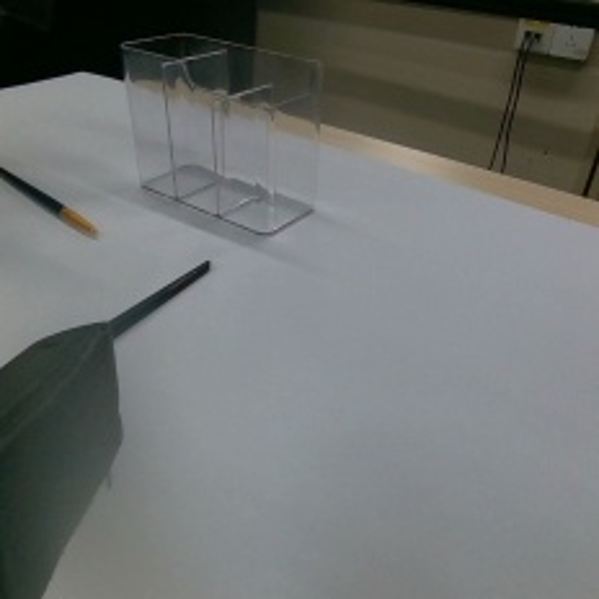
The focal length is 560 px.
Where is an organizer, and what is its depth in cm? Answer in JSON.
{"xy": [218, 153], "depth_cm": 35.4}
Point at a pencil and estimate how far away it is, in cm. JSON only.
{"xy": [29, 189], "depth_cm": 39.6}
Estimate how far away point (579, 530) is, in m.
0.203
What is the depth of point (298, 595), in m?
0.180
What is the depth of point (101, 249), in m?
0.346
